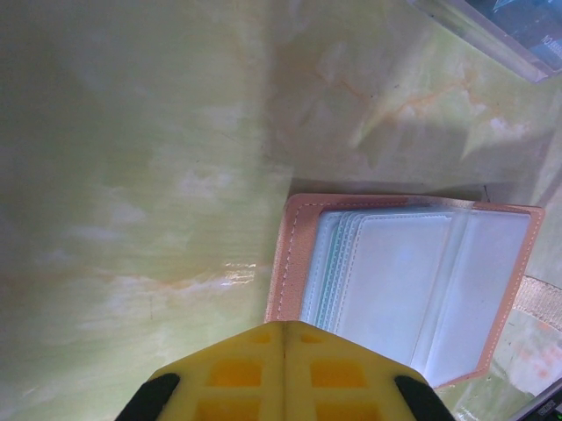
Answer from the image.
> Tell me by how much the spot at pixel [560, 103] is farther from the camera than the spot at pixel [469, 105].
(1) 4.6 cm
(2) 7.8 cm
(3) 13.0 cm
(1) 4.6 cm
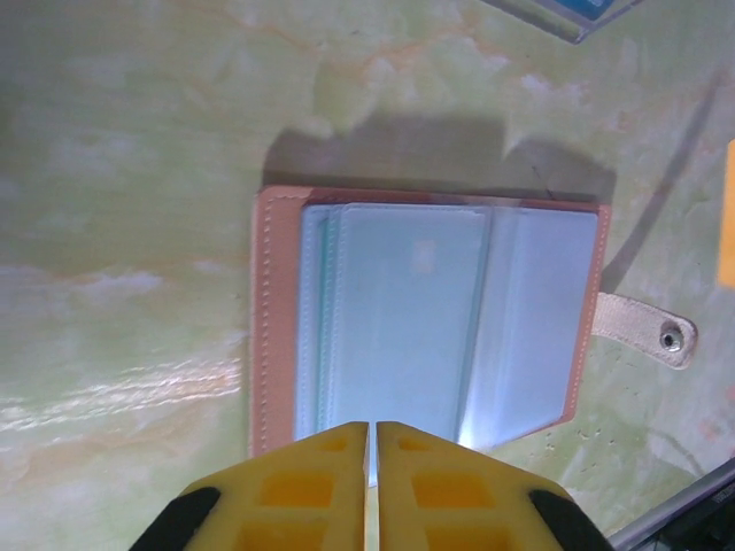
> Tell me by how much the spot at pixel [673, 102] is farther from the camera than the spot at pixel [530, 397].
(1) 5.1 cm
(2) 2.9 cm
(2) 2.9 cm
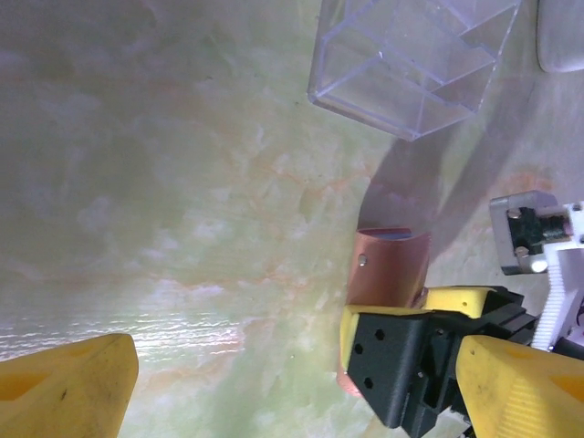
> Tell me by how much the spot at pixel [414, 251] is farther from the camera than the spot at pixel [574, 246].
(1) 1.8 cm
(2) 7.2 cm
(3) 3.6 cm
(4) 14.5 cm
(2) 7.2 cm
